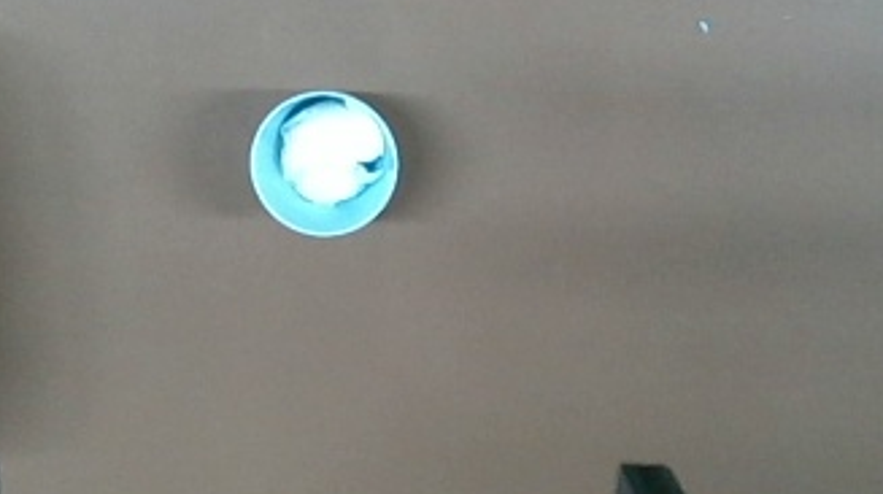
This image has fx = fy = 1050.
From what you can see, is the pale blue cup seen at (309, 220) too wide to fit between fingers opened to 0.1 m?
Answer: no
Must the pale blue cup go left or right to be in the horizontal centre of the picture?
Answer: right
